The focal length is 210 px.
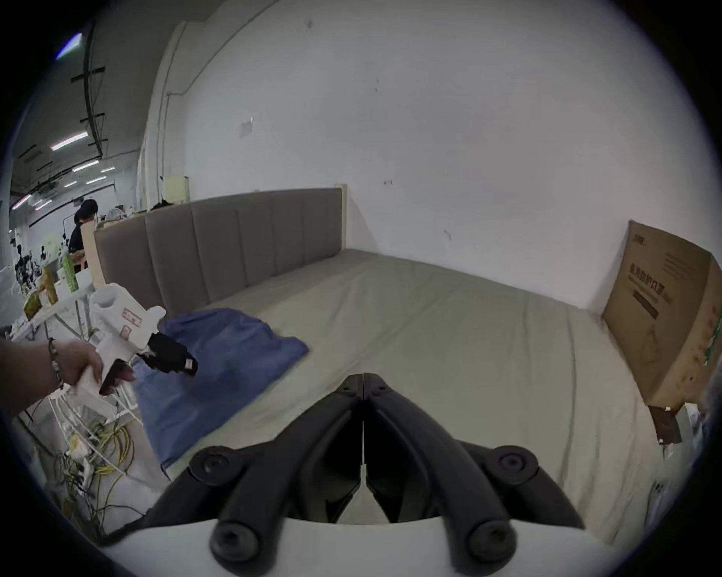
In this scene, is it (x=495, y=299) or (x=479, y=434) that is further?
(x=495, y=299)

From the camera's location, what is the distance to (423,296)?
0.715 metres

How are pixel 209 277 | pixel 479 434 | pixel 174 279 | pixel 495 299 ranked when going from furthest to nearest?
pixel 495 299 → pixel 209 277 → pixel 174 279 → pixel 479 434

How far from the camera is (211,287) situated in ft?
2.082

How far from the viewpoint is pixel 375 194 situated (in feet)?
3.480

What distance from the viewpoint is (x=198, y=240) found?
552 mm

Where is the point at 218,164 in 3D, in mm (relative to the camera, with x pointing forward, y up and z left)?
(1815, 1421, 1627)

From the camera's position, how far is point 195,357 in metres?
0.396

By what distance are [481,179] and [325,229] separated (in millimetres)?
791

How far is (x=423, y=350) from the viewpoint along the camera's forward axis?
47.0 centimetres

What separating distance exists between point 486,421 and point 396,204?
993 mm

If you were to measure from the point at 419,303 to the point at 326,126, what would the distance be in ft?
3.816

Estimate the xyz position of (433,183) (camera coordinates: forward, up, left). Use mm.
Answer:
(883, 493, -340)

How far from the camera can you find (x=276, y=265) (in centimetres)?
85.6

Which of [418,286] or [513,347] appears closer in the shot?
[513,347]

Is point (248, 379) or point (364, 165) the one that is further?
point (364, 165)

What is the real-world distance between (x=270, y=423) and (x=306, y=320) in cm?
31.1

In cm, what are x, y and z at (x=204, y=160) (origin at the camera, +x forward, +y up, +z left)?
(198.9, 171.1, 208.0)

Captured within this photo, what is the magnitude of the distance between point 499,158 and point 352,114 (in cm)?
80.0

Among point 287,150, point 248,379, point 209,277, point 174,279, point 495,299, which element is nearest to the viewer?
point 248,379

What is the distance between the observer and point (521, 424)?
26.6cm

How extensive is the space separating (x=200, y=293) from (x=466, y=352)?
2.707ft

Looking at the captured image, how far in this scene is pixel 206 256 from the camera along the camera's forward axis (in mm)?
590
